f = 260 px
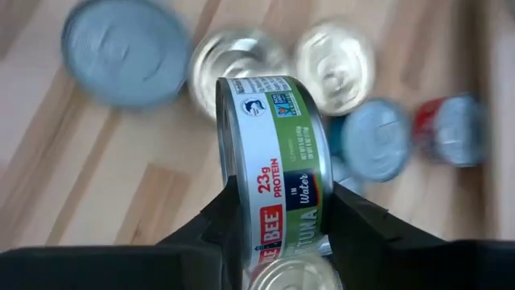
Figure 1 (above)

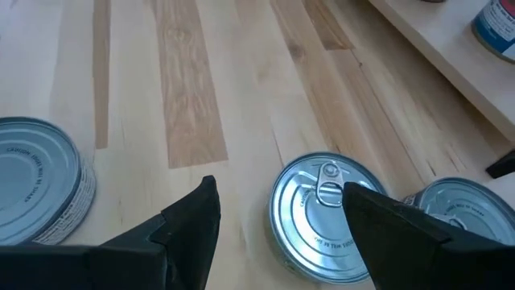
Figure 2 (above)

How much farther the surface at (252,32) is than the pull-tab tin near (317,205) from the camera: 11.7 centimeters.
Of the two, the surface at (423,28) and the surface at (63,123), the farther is the surface at (423,28).
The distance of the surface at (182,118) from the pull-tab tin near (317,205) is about 13.0 centimeters.
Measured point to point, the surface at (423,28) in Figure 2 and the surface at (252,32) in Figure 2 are 17.6 centimeters apart.
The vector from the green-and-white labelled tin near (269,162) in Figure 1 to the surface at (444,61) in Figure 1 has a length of 36.7 centimeters.
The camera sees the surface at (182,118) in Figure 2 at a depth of 22.1 centimeters.
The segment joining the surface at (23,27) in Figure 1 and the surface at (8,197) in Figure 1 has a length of 12.4 centimeters.
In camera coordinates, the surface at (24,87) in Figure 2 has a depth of 21.1 centimeters.
